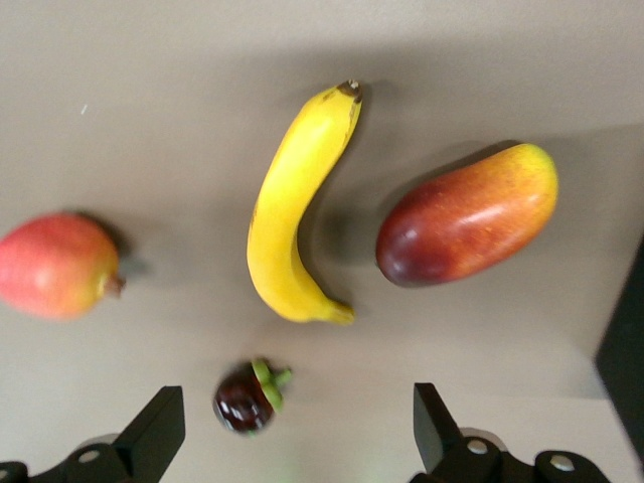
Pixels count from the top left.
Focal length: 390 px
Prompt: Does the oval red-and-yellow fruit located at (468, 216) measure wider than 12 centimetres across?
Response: no

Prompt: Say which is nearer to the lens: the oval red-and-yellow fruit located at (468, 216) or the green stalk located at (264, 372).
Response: oval red-and-yellow fruit

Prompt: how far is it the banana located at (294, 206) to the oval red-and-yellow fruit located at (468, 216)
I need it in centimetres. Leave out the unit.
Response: 10.5

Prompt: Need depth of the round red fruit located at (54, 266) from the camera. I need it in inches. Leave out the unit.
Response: 10.6

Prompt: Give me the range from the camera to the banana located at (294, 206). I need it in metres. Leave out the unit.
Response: 0.248

